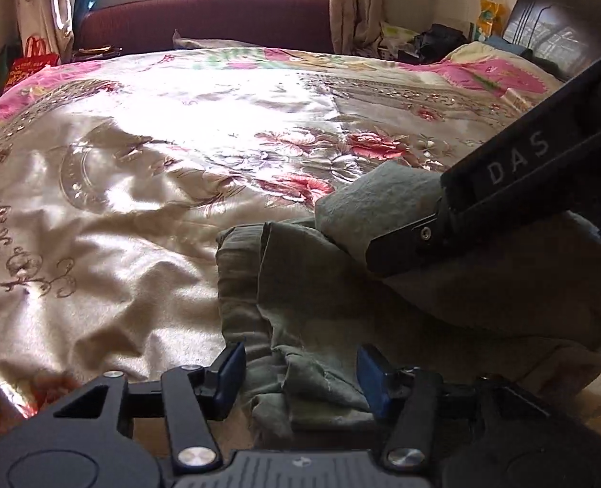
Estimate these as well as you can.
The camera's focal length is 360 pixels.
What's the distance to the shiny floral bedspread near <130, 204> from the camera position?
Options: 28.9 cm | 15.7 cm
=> 28.9 cm
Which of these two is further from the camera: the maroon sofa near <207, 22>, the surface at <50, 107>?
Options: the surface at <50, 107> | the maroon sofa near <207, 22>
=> the maroon sofa near <207, 22>
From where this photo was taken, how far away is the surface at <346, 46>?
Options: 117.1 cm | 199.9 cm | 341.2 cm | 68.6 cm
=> 199.9 cm
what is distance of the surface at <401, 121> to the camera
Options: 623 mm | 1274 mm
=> 623 mm
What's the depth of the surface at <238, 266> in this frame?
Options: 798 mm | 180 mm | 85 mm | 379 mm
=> 180 mm
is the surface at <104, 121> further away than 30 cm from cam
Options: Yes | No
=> Yes
